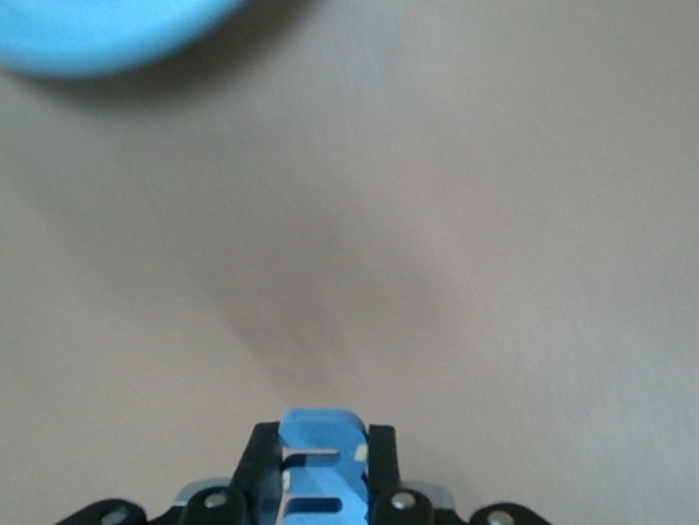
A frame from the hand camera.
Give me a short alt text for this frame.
Wrist view of a plain greyish surface
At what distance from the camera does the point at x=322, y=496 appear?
It's roughly 0.150 m from the lens.
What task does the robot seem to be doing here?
The task isn't clear; the gripper is just over a mostly bare surface.
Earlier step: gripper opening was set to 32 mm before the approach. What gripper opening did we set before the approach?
32 mm
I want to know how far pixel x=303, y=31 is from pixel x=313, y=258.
About 0.085 m, straight-line.
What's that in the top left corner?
Part of a smooth, rounded blue object
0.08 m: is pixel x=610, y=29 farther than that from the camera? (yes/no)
yes
